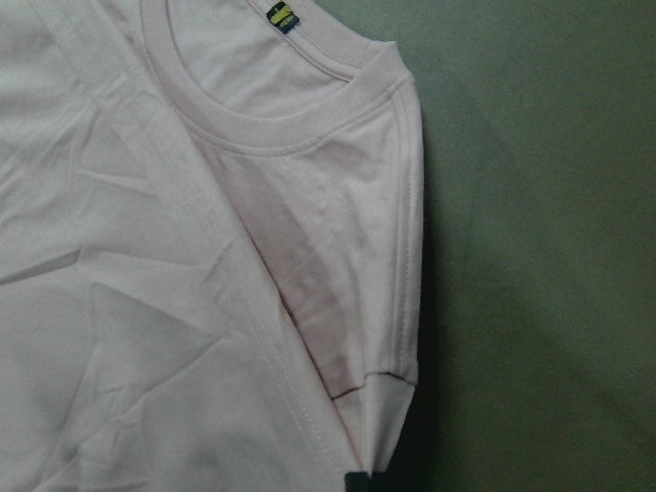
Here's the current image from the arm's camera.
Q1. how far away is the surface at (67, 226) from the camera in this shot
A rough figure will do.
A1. 27 cm

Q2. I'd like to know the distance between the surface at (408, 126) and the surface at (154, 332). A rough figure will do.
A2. 17 cm

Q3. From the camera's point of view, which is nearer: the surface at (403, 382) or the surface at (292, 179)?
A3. The surface at (403, 382)

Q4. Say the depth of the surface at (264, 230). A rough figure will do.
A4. 24 cm

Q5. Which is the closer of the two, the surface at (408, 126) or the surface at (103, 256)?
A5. The surface at (408, 126)

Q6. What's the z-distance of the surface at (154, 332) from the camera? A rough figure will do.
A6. 25 cm

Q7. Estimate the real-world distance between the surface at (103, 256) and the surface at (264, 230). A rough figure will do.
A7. 10 cm

